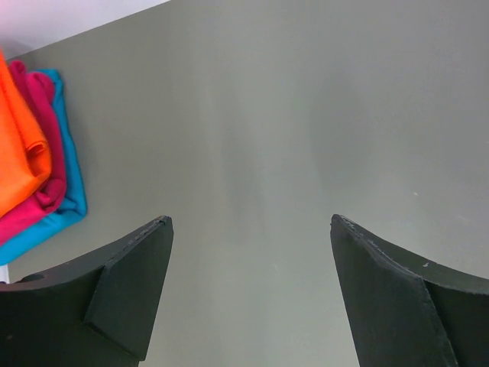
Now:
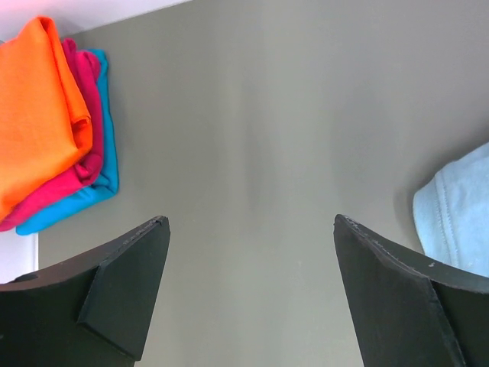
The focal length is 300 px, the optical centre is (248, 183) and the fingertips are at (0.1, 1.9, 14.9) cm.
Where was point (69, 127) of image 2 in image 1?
[23, 155]
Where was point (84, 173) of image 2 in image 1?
[46, 201]
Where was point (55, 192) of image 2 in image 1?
[18, 222]
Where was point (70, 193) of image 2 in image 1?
[35, 222]
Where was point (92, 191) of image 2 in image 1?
[58, 217]
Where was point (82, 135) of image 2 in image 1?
[40, 161]
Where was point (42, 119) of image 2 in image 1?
out of view
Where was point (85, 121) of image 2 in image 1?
[40, 147]
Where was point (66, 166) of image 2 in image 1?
[23, 196]
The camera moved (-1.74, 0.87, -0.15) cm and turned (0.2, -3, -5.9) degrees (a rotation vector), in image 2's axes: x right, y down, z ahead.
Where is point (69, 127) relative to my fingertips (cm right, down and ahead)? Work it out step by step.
Same point in image 1: (23, 155)
Lens distortion: small, but the shift is too small to rely on once the turn is undone
Depth by eye ≈ 28.3 cm
Right of the camera ≈ -17.1 cm
Down from the camera ≈ -5.4 cm
From the fingertips = (right, down, depth) - fingertips = (-17.1, -5.4, 28.3) - (0.1, 1.9, 14.9) = (-17.2, -7.3, 13.4) cm
Between the fingers? no
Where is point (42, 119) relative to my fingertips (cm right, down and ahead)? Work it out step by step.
Same point in image 1: out of view, so can't triangulate
Depth by eye ≈ 28.8 cm
Right of the camera ≈ -20.1 cm
Down from the camera ≈ -6.3 cm
From the fingertips = (right, down, depth) - fingertips = (-20.1, -6.3, 28.8) - (0.1, 1.9, 14.9) = (-20.2, -8.2, 13.9) cm
Between the fingers? no
